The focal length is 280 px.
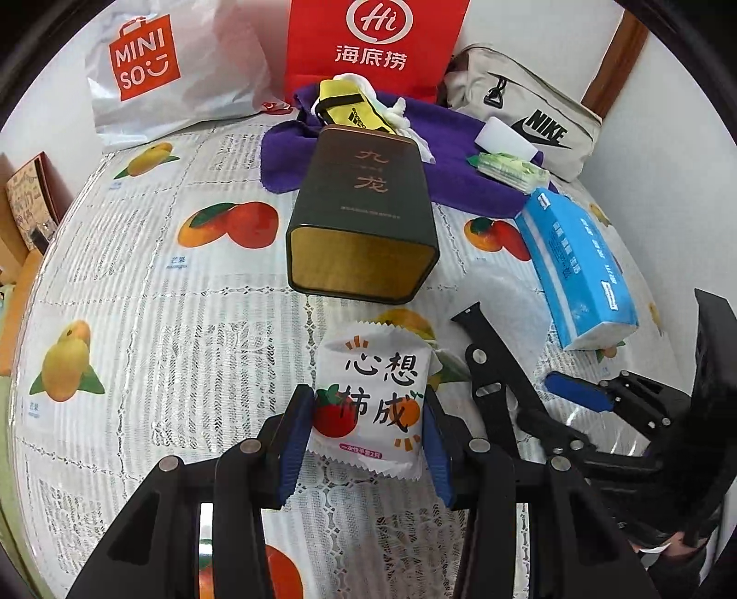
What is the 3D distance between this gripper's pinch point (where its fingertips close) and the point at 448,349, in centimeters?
7.7

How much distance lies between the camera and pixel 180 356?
14.3 cm

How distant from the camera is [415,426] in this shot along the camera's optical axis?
4.05 inches

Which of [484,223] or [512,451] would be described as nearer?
[512,451]

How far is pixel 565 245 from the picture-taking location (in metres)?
0.195

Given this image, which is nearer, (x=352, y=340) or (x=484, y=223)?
(x=352, y=340)

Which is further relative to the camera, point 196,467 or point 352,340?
point 352,340

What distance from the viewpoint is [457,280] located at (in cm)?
21.1

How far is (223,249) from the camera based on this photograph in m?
0.182

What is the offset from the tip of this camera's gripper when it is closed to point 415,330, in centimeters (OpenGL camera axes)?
(3.4, 2.8, -5.2)

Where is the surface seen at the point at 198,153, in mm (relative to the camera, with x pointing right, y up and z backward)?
(-178, 180, -228)

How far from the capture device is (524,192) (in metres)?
0.239

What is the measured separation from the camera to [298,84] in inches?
11.24

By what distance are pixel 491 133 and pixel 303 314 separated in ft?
1.165

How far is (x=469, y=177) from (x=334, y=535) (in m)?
0.291

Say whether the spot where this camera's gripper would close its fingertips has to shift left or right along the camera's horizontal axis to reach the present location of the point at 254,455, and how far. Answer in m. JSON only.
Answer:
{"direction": "left", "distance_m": 0.031}

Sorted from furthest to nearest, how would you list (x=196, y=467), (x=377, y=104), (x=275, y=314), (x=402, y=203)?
1. (x=377, y=104)
2. (x=275, y=314)
3. (x=402, y=203)
4. (x=196, y=467)

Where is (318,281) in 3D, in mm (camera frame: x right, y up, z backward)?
(-27, 23, -169)

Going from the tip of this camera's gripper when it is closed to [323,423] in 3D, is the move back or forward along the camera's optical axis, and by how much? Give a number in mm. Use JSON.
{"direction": "back", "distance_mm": 20}

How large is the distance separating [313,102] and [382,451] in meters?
0.364

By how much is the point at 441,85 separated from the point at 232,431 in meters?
0.545

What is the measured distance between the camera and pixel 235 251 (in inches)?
7.21

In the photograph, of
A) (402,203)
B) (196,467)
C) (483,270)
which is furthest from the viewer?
(483,270)

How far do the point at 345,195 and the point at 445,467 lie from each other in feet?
0.430

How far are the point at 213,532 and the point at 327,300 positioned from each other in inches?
5.96

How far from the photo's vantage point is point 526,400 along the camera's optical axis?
16.6 centimetres

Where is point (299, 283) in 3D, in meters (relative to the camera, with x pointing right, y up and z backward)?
(-0.040, 0.023, -0.172)
